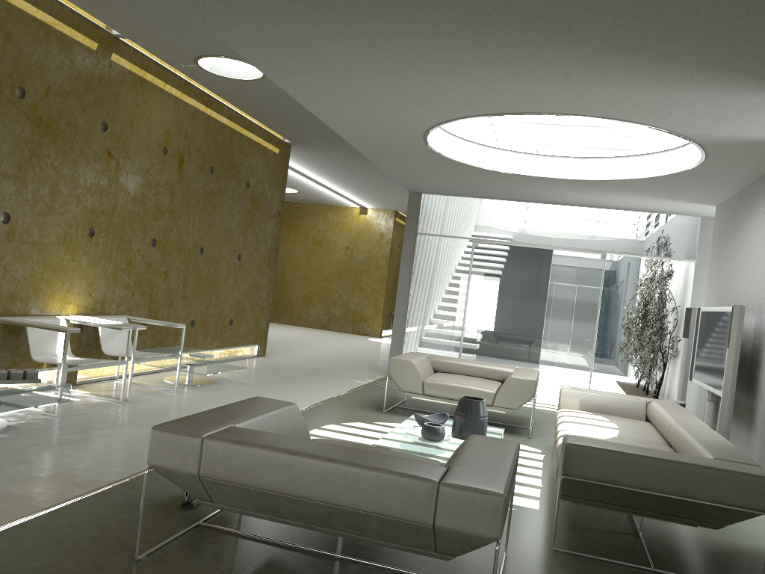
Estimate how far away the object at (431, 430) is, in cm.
486.9
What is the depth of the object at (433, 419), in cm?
526.5
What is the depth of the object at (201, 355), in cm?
706.8
